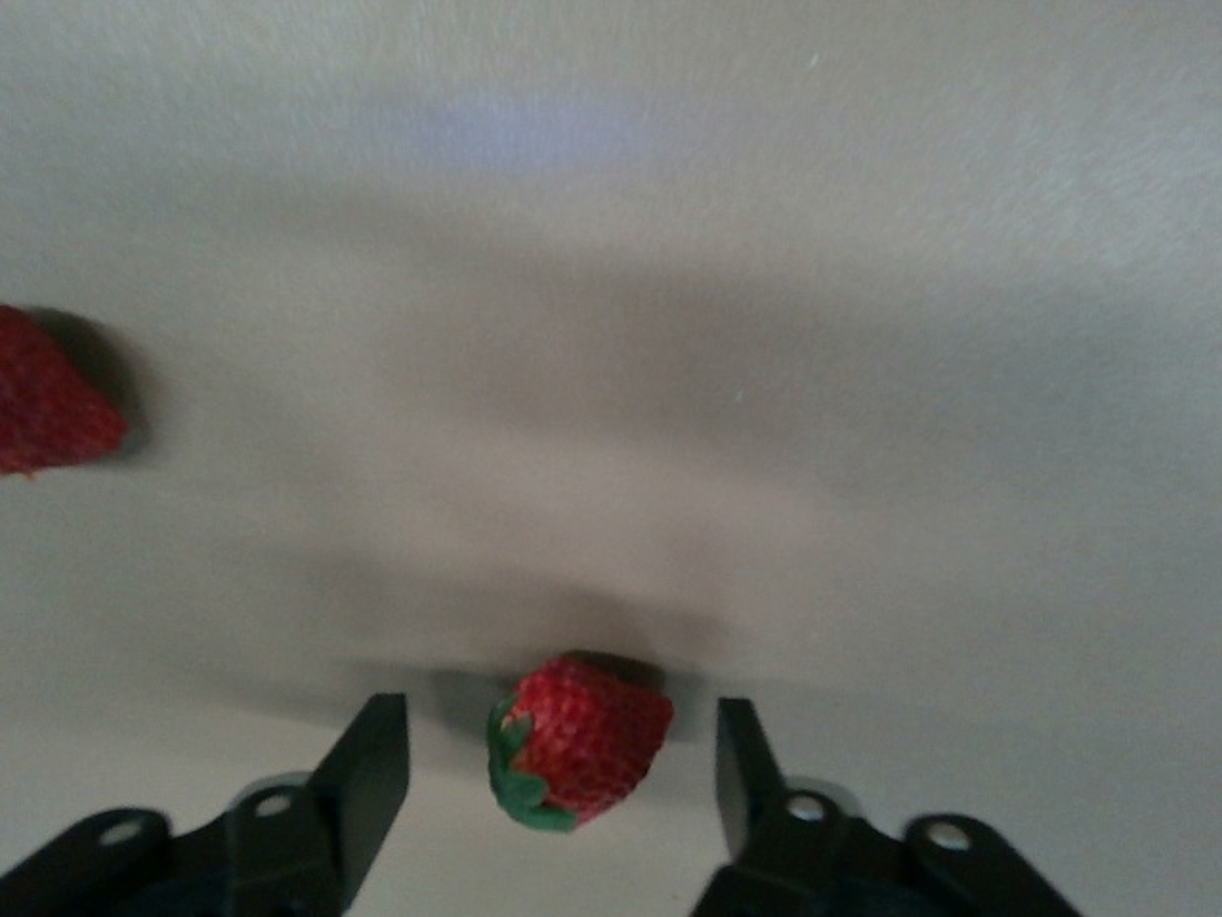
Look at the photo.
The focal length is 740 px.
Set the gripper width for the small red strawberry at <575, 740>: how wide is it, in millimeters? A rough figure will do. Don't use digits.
thirty-two millimetres
